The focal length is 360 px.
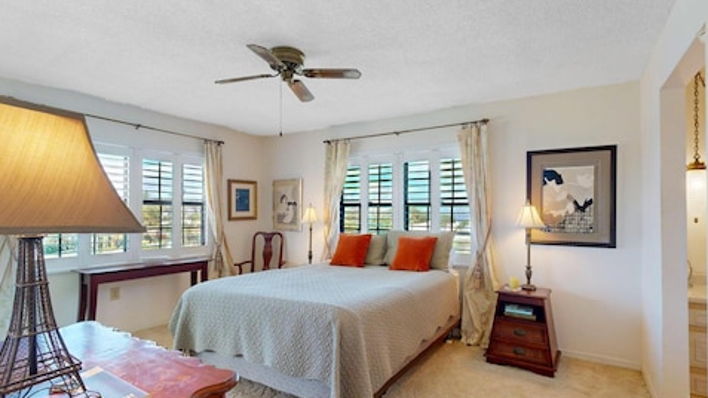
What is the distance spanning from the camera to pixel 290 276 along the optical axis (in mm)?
3142

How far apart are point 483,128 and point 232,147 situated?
3.34 meters

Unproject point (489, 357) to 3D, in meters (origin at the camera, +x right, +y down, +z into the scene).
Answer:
(1.18, 1.38, 3.00)

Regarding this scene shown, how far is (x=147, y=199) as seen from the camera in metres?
4.17

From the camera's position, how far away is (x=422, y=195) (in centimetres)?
410

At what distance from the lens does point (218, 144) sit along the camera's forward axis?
15.6 feet

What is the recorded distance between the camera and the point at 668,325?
212cm

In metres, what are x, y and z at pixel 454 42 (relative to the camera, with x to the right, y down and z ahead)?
(0.69, -1.05, 2.41)

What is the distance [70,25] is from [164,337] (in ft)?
9.56

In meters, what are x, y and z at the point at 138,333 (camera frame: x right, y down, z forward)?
(-2.35, 1.48, 3.94)

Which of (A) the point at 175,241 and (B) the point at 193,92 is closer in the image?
(B) the point at 193,92

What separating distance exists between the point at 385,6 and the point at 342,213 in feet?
9.85

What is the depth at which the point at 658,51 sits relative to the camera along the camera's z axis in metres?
2.31

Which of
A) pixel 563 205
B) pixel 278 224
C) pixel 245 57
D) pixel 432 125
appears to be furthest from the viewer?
pixel 278 224

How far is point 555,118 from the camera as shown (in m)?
3.32

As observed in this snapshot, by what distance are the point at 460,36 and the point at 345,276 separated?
2121mm

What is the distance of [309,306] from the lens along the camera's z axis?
2201mm

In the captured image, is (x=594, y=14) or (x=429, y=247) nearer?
(x=594, y=14)

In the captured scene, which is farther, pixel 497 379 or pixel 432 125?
pixel 432 125

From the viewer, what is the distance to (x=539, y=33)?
2.27 meters

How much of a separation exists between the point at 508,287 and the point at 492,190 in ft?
3.18

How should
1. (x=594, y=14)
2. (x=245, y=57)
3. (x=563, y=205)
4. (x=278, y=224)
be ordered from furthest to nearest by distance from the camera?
(x=278, y=224) > (x=563, y=205) > (x=245, y=57) > (x=594, y=14)

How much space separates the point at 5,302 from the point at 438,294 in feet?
12.3
